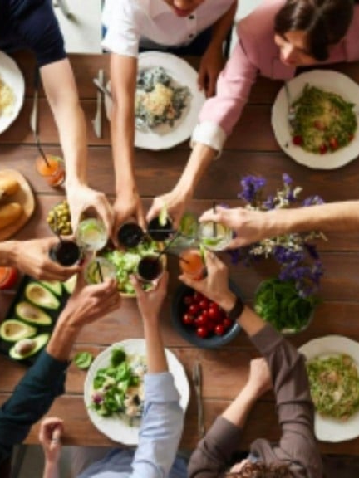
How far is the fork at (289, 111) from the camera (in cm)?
228.4
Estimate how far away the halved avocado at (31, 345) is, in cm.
217.6
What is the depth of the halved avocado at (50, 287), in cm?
220.5
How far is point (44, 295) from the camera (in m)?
2.22
